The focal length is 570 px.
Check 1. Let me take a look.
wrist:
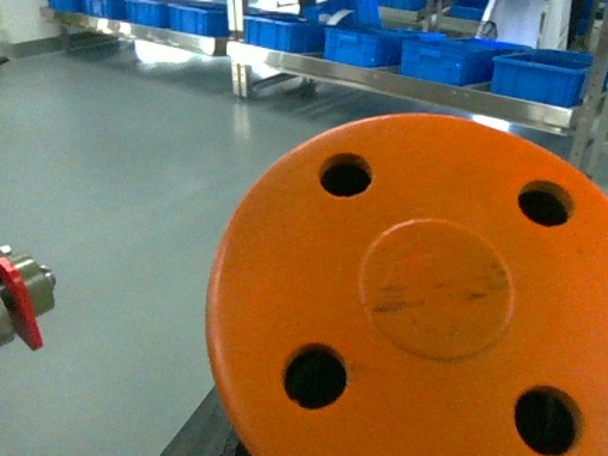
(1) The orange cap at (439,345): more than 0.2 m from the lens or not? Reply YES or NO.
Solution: NO
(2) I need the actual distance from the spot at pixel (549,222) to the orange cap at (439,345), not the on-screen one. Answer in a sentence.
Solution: A string stretched from the spot at pixel (549,222) to the orange cap at (439,345) would measure 0.022 m.
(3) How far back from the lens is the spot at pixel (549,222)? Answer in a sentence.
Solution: As far as I can tell, the spot at pixel (549,222) is 0.075 m from the camera.
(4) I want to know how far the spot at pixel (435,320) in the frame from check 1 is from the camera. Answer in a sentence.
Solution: As far as I can tell, the spot at pixel (435,320) in the frame from check 1 is 0.074 m from the camera.
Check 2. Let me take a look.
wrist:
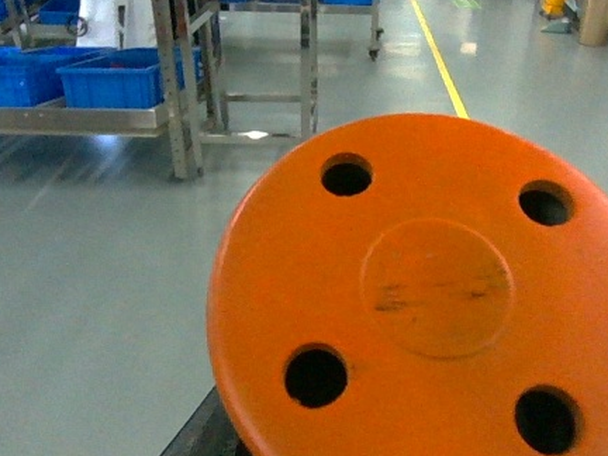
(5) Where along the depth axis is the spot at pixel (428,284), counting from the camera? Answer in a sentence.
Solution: The estimated depth of the spot at pixel (428,284) from the camera is 0.080 m.
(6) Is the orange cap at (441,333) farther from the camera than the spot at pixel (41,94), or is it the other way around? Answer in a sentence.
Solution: Ranking the orange cap at (441,333) and the spot at pixel (41,94) by depth, the farther comes out as the spot at pixel (41,94).
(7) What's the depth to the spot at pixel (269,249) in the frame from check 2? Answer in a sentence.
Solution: Along the camera's viewing axis, the spot at pixel (269,249) in the frame from check 2 is 0.083 m out.
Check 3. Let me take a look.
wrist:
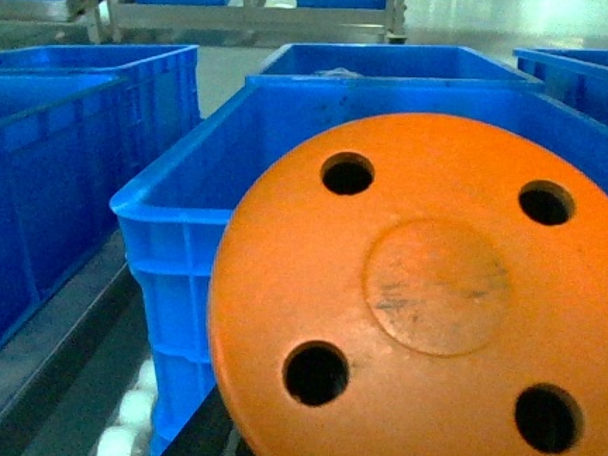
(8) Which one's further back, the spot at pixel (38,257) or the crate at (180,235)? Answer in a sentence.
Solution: Between the crate at (180,235) and the spot at pixel (38,257), the one that lies farther from the camera is the spot at pixel (38,257).
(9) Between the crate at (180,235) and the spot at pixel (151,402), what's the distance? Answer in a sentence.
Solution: The 3D distance between the crate at (180,235) and the spot at pixel (151,402) comes to 0.176 m.
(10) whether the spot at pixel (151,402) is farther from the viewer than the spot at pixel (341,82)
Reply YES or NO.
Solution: NO
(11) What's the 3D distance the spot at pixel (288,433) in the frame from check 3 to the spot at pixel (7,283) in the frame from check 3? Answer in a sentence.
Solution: In the real scene, the spot at pixel (288,433) in the frame from check 3 and the spot at pixel (7,283) in the frame from check 3 are separated by 0.441 m, point to point.
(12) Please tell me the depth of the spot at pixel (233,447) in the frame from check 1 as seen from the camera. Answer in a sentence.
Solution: The spot at pixel (233,447) in the frame from check 1 is at a depth of 0.076 m.
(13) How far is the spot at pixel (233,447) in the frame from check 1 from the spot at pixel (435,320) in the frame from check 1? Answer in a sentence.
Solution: In the real scene, the spot at pixel (233,447) in the frame from check 1 and the spot at pixel (435,320) in the frame from check 1 are separated by 0.032 m, point to point.
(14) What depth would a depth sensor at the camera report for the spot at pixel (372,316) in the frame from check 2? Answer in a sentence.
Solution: The camera sees the spot at pixel (372,316) in the frame from check 2 at a depth of 0.081 m.
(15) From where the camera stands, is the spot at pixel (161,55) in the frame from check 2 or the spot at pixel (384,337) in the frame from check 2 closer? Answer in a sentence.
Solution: Between the spot at pixel (161,55) in the frame from check 2 and the spot at pixel (384,337) in the frame from check 2, the one more in the foreground is the spot at pixel (384,337) in the frame from check 2.
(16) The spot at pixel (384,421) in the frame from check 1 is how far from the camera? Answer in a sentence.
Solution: From the lens, the spot at pixel (384,421) in the frame from check 1 is about 0.073 m away.
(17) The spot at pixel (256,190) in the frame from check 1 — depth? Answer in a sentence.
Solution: The spot at pixel (256,190) in the frame from check 1 lies at roughly 0.077 m from the camera.
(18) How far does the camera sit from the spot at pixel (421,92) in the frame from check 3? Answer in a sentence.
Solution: From the lens, the spot at pixel (421,92) in the frame from check 3 is about 0.642 m away.
